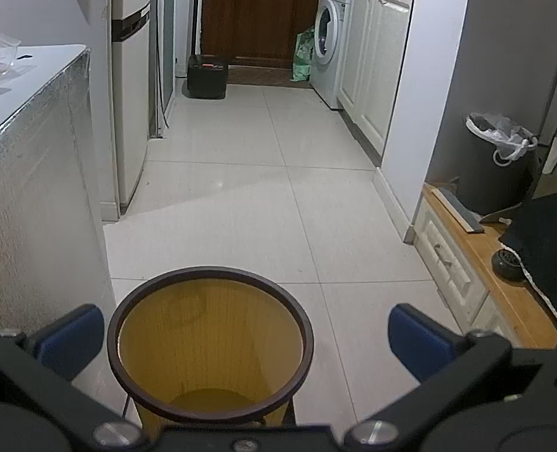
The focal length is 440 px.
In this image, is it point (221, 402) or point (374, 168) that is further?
point (374, 168)

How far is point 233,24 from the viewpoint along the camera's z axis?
307.8 centimetres

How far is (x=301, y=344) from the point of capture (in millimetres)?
529

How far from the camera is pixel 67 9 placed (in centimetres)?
109.1

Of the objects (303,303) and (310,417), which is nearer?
(310,417)

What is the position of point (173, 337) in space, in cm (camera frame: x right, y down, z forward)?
(-15.7, 16.9, 64.0)

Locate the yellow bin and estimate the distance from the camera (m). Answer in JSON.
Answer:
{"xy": [210, 351], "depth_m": 0.685}

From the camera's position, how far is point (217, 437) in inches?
2.26

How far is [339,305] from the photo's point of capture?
1.319 m

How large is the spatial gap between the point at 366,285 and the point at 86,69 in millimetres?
1066

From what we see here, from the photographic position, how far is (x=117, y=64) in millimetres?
1241

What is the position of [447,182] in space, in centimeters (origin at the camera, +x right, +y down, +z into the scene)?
(59.8, -14.8, 147.5)

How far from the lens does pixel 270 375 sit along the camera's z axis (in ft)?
2.165

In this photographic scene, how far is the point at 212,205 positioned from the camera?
5.530 ft

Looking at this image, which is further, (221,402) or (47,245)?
(221,402)

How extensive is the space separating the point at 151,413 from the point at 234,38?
3.144m

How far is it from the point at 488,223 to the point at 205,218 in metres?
0.990

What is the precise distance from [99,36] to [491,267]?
4.341 ft
